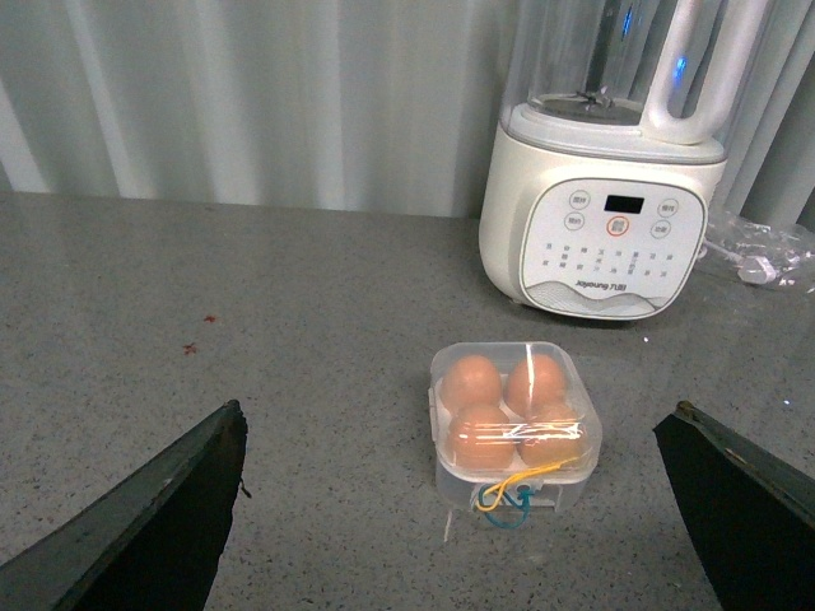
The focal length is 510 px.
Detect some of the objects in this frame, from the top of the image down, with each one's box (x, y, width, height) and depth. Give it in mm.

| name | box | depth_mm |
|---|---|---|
| white blender | [480, 0, 288, 320] | 413 |
| clear plastic bag | [697, 210, 118, 84] | 592 |
| clear plastic egg container | [429, 342, 173, 168] | 310 |
| brown egg | [441, 355, 61, 59] | 337 |
| brown egg | [504, 355, 63, 63] | 328 |
| brown egg | [517, 402, 69, 65] | 289 |
| brown egg | [446, 405, 70, 65] | 294 |
| yellow rubber band | [475, 457, 104, 55] | 299 |
| blue rubber band | [479, 485, 56, 45] | 306 |

